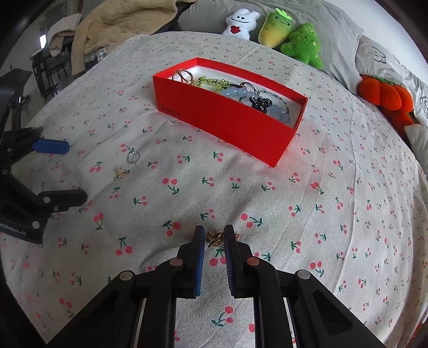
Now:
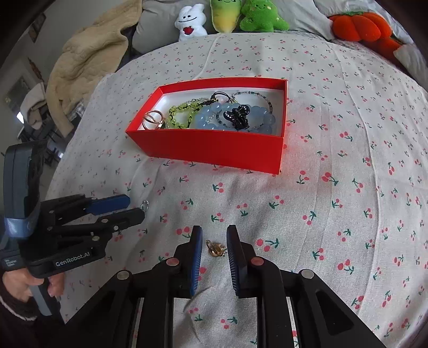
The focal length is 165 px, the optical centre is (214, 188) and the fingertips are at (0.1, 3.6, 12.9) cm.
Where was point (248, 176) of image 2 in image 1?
[248, 157]
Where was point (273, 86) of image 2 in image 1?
[294, 99]
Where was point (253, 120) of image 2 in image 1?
[271, 113]
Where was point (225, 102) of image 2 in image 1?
[251, 92]
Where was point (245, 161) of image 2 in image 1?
[250, 144]
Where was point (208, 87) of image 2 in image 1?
[239, 75]
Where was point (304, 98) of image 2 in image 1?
[313, 122]
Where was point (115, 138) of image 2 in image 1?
[131, 84]
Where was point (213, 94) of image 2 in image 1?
[243, 82]
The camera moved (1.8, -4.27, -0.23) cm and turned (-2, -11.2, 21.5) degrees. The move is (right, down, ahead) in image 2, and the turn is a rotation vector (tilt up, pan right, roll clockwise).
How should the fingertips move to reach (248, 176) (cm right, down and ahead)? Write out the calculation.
Match in image 1: (248, 157)
Lens distortion: small
Corrected for the turn = (248, 157) rotated by (2, 11.2, -21.5) degrees = (267, 132)
Disparity in y = 132 − 176 = -44 px
Pixels from centre = 132 − 188 = -56 px
Depth = (focal length × move down − pixels from centre × move ahead) ÷ disparity = (165 × (-4.27) − (-56) × (-0.23)) ÷ (-44) = (-704.55 − 12.88) ÷ (-44) = -717.43 ÷ (-44) = 16.3 cm
Right of the camera = (x − centre x) × depth ÷ focal length = (248 − 214) × 16.3 ÷ 165 = 3.4 cm
Down from the camera = (y − centre y) × depth ÷ focal length = (176 − 188) × 16.3 ÷ 165 = -1.2 cm
From the fingertips = (right, down, depth) − fingertips = (3.4, -1.2, 16.3) − (0.1, 3.6, 12.9) = (3.3, -4.8, 3.4) cm
If I closed now, would that point be between the fingertips? no
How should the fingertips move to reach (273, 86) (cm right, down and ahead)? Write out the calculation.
Match in image 1: (294, 99)
Lens distortion: too large to triangulate
Depth by eye ≈ 15.2 cm
Right of the camera ≈ 6.6 cm
Down from the camera ≈ -11.5 cm
From the fingertips = (right, down, depth) − fingertips = (6.6, -11.5, 15.2) − (0.1, 3.6, 12.9) = (6.5, -15.1, 2.3) cm
If I closed now, would that point be between the fingertips? no
